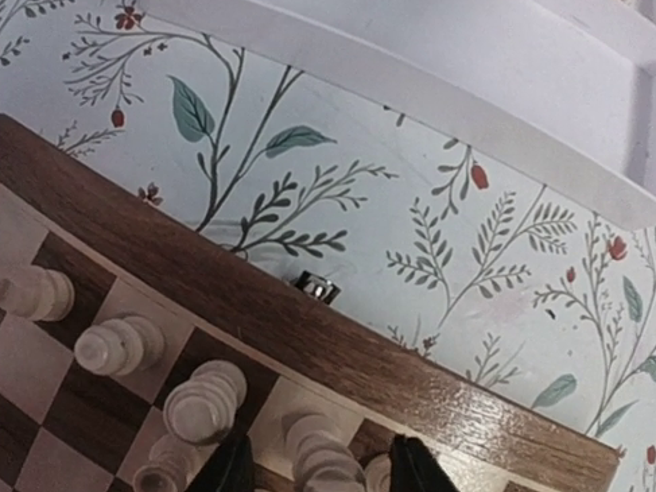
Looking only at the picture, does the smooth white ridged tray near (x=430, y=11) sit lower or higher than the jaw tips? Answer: Higher
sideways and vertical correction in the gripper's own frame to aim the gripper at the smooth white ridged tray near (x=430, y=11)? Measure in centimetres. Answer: Right 5.1 cm; up 9.3 cm
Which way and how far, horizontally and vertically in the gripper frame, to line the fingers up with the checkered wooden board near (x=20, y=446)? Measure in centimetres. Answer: Left 10.4 cm; down 3.5 cm
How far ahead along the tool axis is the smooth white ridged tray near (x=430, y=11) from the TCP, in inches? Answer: 6.2 in
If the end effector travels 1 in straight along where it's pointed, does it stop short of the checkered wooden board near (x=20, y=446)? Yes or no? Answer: No
